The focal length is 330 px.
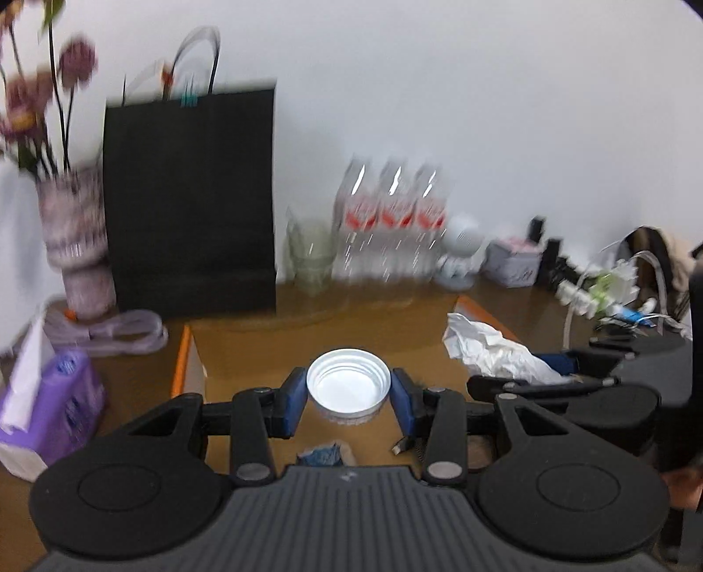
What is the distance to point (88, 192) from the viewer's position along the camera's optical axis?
34.9 centimetres

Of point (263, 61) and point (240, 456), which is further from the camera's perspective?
point (263, 61)

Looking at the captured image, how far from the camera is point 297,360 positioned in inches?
14.47

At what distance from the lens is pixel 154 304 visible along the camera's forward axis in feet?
1.37

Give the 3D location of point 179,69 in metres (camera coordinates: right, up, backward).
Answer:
(-0.266, 0.352, -0.372)

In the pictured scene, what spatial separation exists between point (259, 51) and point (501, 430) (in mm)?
551

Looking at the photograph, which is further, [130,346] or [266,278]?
[266,278]

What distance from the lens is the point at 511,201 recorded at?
614 millimetres

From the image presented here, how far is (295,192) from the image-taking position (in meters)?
0.52

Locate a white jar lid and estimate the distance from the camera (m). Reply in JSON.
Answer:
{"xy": [348, 383], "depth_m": 0.141}

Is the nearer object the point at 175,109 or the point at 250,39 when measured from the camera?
the point at 175,109

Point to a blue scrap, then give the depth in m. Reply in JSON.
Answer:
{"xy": [323, 456], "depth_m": 0.244}

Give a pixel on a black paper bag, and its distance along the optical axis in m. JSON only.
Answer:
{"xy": [189, 198], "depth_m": 0.383}

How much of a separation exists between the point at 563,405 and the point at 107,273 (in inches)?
22.86

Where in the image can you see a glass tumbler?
(310,255)

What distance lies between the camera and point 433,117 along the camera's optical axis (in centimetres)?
50.3

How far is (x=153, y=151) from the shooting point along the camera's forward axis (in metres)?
0.34

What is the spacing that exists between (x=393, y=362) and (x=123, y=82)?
595 millimetres

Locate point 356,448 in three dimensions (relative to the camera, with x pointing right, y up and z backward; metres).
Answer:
(0.006, -0.137, -0.272)

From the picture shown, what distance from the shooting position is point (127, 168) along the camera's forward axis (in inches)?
13.27

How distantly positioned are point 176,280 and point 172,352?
107 mm

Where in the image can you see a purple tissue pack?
(48, 409)

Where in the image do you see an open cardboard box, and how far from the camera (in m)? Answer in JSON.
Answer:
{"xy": [190, 374], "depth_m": 0.270}
